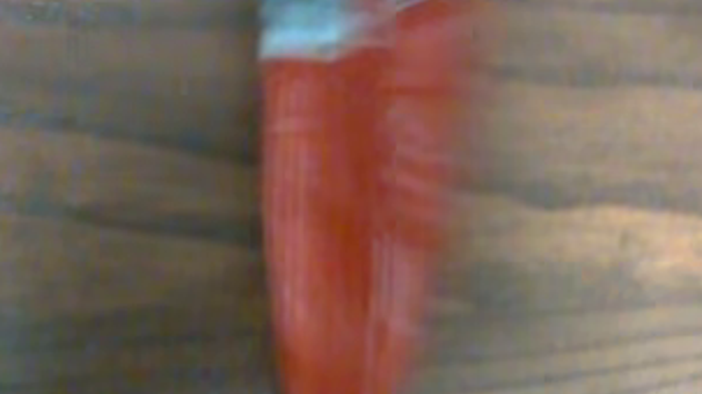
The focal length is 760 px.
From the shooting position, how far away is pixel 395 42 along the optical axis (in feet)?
0.47

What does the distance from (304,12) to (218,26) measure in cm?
1.6

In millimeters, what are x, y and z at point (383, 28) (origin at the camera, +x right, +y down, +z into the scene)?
(6, -31, 141)

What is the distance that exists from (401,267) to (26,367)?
0.213ft

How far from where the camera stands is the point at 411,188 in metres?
0.14

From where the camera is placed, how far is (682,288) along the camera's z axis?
0.16m

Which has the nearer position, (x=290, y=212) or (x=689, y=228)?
(x=290, y=212)

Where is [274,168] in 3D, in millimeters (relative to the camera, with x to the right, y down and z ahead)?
(-13, -5, 132)

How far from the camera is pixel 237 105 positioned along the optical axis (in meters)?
0.14

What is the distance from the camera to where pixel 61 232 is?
0.13 metres

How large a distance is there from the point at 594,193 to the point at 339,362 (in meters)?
0.07

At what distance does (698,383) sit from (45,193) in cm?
13.4

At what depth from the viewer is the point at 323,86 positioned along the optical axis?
13.4cm

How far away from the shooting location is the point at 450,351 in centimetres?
14.2

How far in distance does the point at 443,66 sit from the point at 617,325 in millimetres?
64

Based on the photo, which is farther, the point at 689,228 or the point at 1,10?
the point at 689,228

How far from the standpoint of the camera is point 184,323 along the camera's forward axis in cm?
13.0

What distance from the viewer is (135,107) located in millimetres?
132

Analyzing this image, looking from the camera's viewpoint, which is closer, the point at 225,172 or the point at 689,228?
the point at 225,172

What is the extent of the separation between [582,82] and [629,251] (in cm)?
3.7

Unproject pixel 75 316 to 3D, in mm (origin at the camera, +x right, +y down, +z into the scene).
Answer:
(-45, 20, 125)
